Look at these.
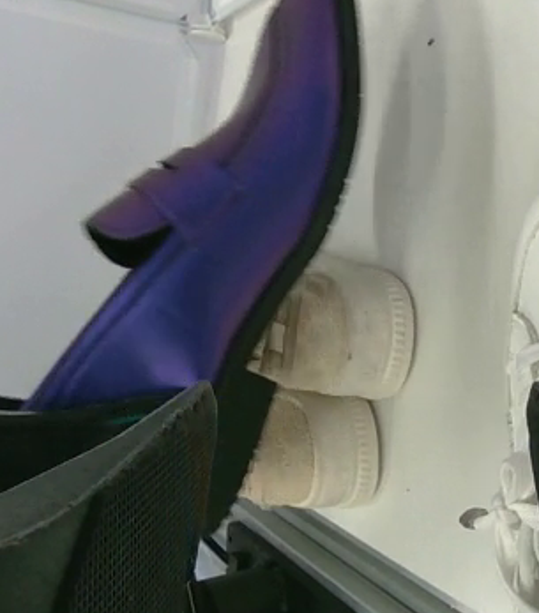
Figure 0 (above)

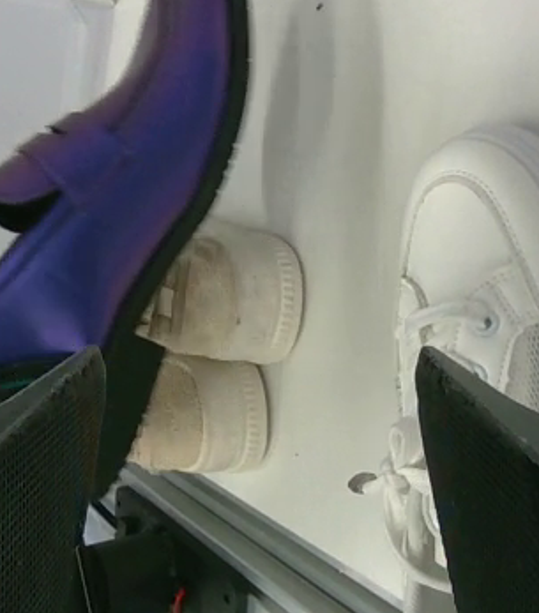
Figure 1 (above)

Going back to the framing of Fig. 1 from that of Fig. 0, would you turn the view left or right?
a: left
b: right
b

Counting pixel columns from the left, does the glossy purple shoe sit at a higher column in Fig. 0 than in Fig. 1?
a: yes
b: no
a

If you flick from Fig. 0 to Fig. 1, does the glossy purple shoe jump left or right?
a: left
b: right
a

